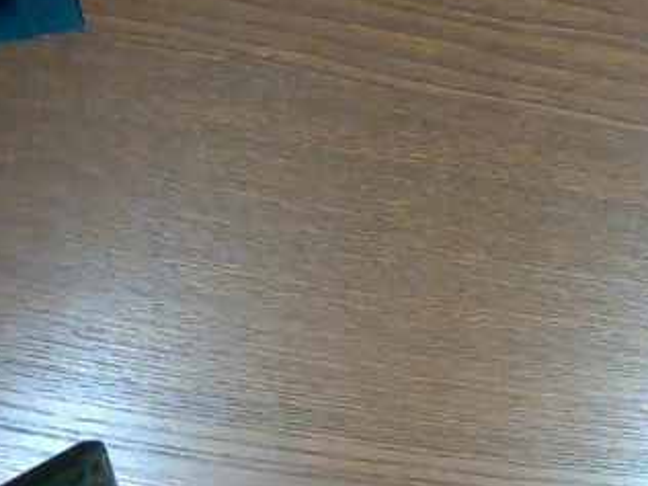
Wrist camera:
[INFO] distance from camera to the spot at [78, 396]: 28.8cm
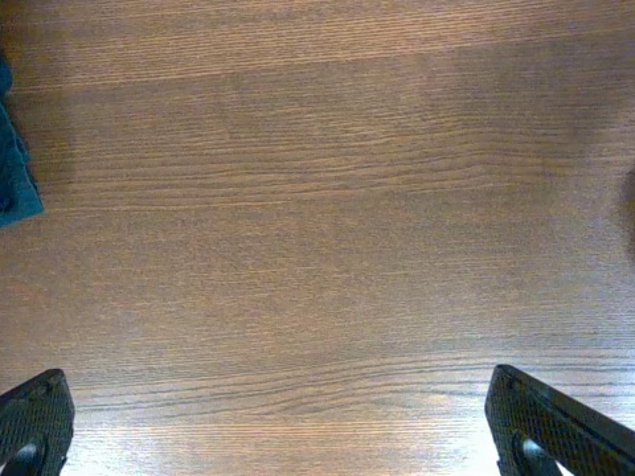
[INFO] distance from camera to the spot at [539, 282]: 34.2cm
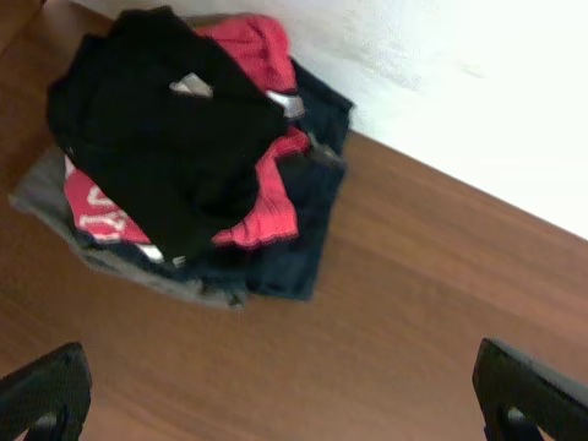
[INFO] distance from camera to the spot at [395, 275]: 50.2cm
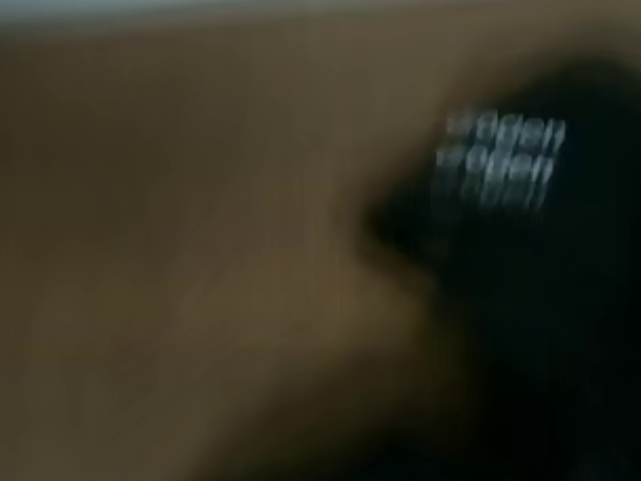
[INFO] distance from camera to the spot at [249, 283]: 25.2cm
